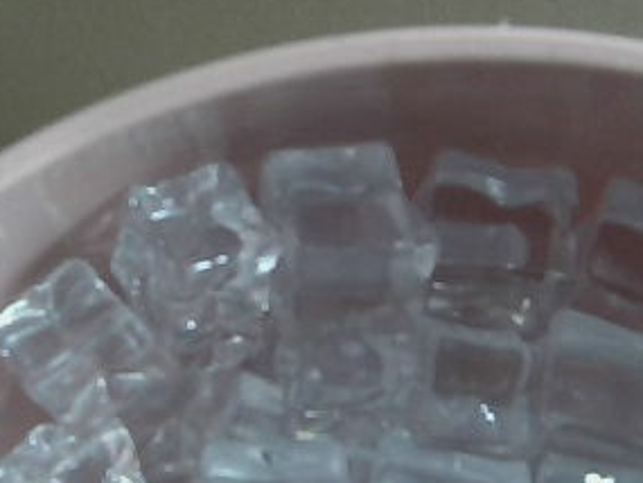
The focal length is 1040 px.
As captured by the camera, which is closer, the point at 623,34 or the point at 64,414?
the point at 64,414

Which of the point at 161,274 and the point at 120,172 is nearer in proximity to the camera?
the point at 120,172

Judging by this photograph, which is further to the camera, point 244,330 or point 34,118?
point 34,118

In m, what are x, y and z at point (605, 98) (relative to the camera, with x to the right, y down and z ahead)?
(0.033, -0.017, 0.121)

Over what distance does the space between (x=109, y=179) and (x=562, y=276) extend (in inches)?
2.84

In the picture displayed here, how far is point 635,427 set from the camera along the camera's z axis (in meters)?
0.161

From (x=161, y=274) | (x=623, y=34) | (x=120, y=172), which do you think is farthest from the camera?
(x=623, y=34)

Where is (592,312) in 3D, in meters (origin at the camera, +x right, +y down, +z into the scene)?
(0.042, 0.011, 0.162)

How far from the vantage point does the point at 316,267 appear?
15.8 centimetres

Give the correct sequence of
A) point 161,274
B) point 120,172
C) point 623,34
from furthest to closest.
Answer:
point 623,34
point 161,274
point 120,172

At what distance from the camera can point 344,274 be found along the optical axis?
159 mm

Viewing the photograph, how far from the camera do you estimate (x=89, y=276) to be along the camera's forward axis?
0.156 metres

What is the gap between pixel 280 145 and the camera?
0.146 meters

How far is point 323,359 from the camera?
161mm

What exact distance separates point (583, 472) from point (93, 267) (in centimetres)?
8.1

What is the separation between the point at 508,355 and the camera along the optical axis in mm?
161

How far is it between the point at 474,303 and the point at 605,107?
45mm

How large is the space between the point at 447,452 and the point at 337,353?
0.023 meters

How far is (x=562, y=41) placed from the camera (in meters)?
0.108

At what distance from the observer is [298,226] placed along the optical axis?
0.156 metres

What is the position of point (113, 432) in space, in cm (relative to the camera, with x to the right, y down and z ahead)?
(-3.2, 3.0, 16.4)

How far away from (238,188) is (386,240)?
0.96 inches

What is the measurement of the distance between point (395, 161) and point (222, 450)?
5.2 centimetres
